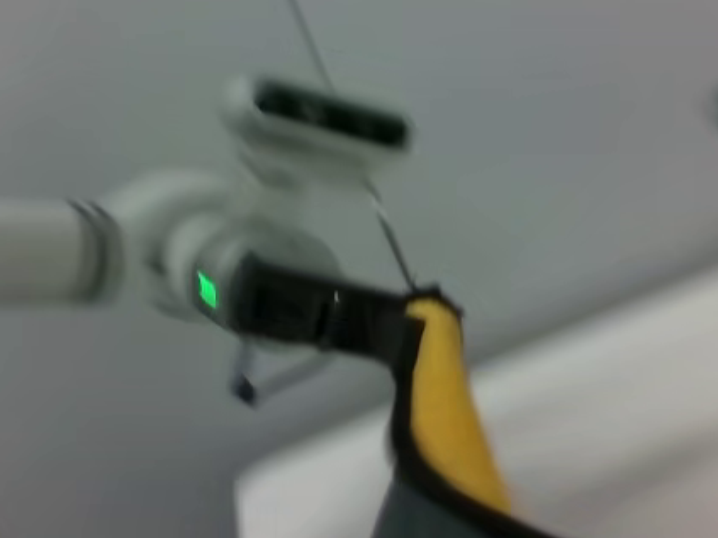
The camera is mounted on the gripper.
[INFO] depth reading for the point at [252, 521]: 71 centimetres
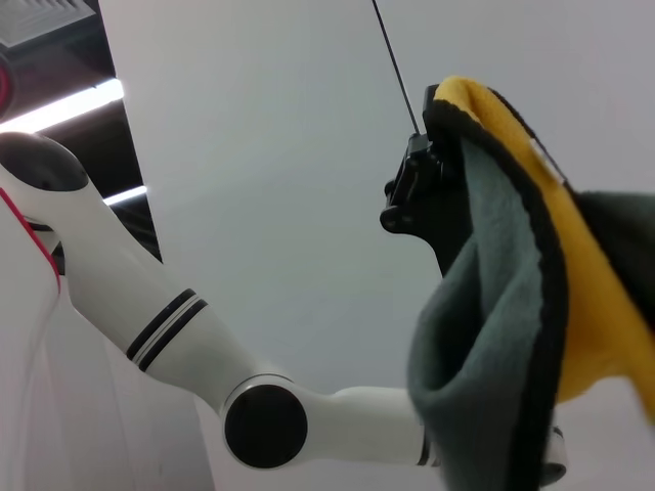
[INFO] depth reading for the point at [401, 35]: 86 centimetres
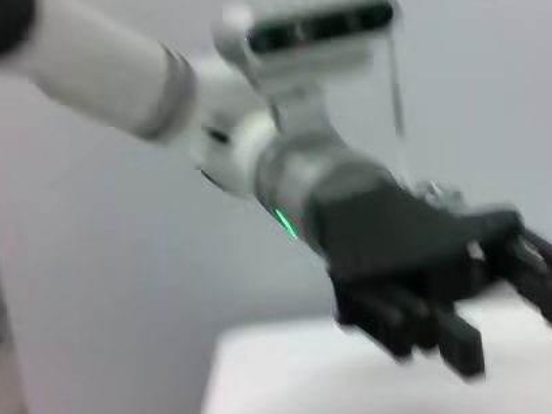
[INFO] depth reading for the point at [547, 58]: 73 centimetres
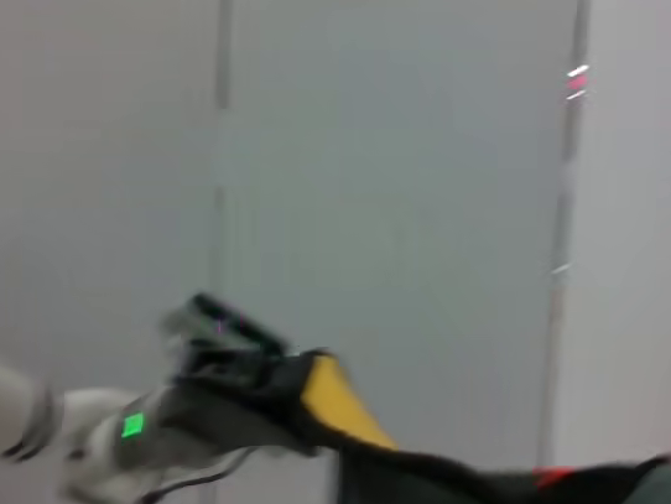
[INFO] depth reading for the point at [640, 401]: 76 centimetres
